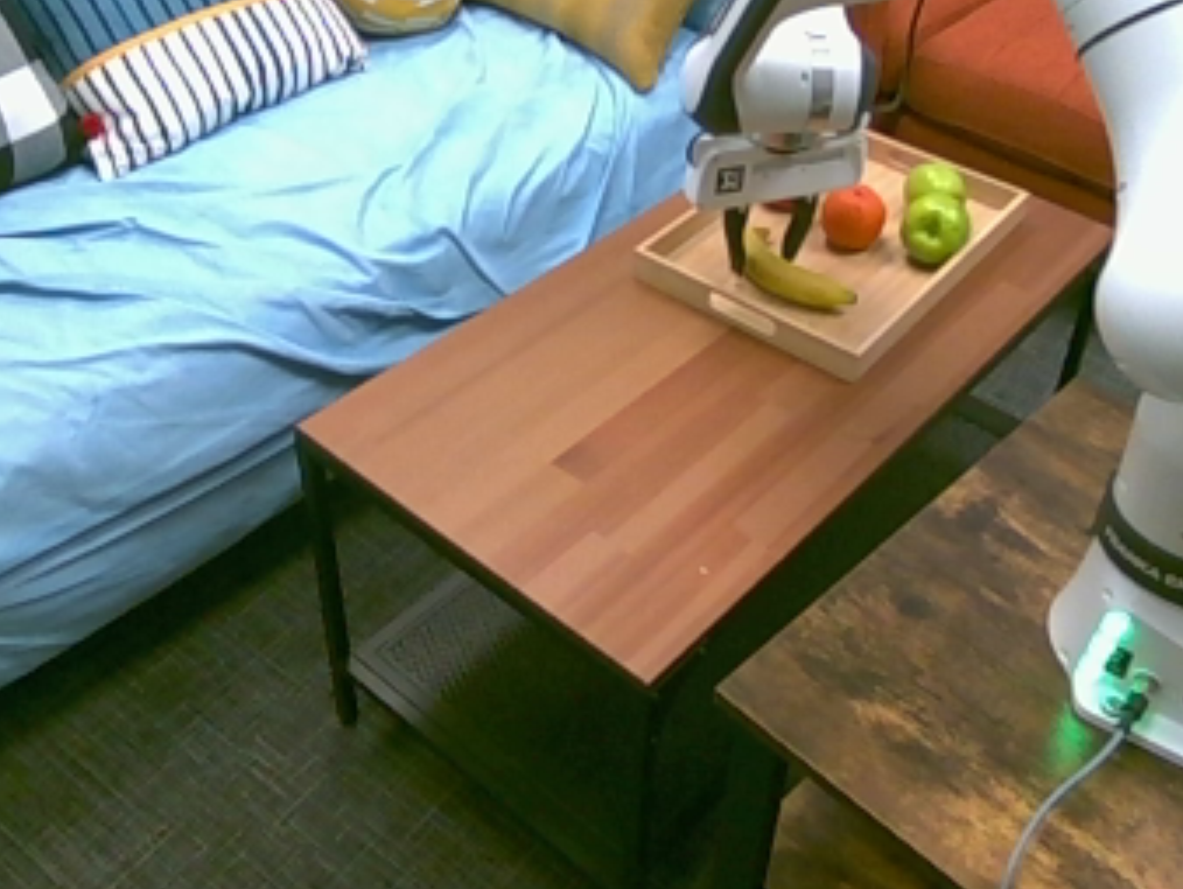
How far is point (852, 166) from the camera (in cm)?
148.3
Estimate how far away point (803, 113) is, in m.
1.28
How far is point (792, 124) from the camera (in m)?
1.29
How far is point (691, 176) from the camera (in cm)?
144.5
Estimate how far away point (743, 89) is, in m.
1.25
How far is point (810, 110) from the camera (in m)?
1.28
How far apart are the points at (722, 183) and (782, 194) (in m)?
0.07
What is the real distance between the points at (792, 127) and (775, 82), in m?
0.05
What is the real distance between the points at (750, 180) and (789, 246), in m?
0.12
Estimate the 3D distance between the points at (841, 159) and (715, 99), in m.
0.26
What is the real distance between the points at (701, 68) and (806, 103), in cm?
10.2
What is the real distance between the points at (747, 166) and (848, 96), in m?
0.18
